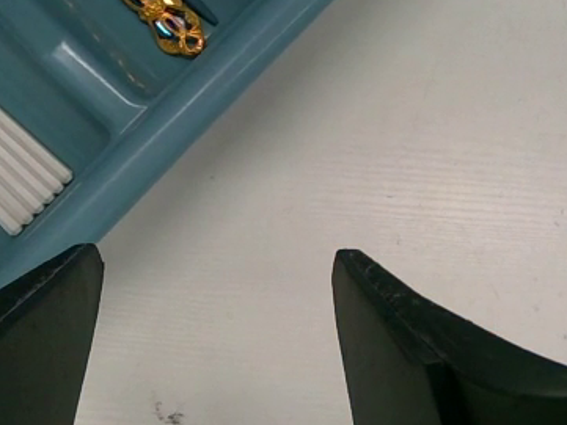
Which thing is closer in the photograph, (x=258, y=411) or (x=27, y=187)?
(x=27, y=187)

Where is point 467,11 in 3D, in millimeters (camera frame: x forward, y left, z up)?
(366, -108, 119)

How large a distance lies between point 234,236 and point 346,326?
0.200 m

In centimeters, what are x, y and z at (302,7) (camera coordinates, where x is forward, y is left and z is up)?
(24.8, -0.7, 8.4)

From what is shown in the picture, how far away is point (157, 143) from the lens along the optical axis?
23.7 cm

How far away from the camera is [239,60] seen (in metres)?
0.243

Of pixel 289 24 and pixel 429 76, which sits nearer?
pixel 289 24

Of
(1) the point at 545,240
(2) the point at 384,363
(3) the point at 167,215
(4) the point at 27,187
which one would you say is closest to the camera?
(2) the point at 384,363

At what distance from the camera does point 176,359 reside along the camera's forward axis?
326mm

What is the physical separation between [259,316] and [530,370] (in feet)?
0.872

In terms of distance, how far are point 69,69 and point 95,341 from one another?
141 mm

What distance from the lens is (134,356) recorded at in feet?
1.055

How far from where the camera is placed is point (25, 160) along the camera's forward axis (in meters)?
0.298

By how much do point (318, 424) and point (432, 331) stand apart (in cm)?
26.8

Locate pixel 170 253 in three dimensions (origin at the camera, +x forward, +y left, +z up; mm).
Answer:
(326, 61, -22)

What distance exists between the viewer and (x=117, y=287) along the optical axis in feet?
1.051

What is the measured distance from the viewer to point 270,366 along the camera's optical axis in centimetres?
33.7

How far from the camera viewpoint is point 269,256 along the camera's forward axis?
1.109ft

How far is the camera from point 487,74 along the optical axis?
36.8 cm

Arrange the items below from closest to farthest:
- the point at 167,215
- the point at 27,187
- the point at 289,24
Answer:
the point at 289,24
the point at 27,187
the point at 167,215

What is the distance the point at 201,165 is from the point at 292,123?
56mm

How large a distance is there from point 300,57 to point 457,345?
27.6 centimetres
